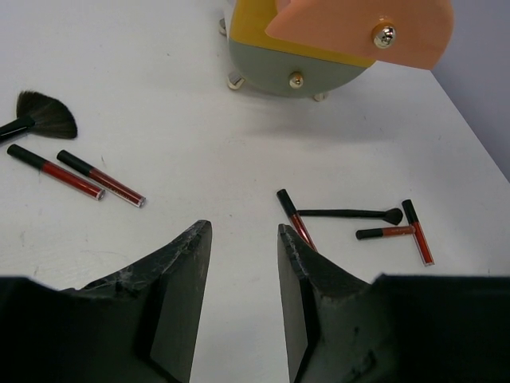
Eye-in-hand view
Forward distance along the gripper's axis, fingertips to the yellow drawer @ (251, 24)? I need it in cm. The yellow drawer @ (251, 24) is 30.9cm ahead.
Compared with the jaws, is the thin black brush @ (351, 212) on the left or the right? Going by the photo, right.
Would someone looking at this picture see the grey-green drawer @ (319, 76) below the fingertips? Nope.
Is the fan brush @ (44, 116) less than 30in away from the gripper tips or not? Yep
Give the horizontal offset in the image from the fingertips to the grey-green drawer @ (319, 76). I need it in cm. 9.8cm to the right, roughly.
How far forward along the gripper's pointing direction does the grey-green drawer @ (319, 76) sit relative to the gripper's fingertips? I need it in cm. About 34.7cm, forward only.
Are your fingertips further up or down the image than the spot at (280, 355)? In the image, the fingertips appear further up.
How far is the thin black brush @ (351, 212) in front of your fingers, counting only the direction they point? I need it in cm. 18.1cm forward.
